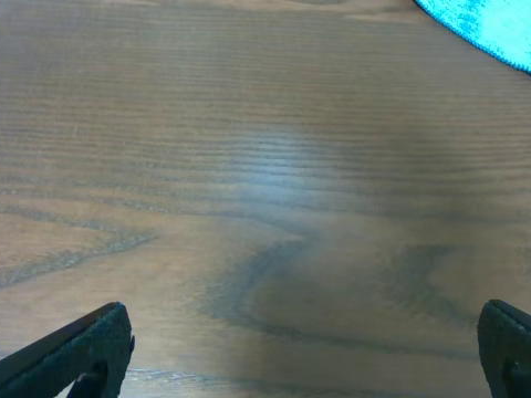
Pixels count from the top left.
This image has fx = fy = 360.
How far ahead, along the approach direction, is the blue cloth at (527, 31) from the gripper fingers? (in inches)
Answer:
9.3 inches.
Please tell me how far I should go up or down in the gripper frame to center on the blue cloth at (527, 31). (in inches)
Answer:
2.9 inches up.
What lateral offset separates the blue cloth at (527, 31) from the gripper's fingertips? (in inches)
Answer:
7.0 inches right.
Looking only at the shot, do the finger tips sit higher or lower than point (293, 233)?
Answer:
Lower.
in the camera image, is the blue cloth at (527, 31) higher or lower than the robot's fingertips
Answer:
Higher.
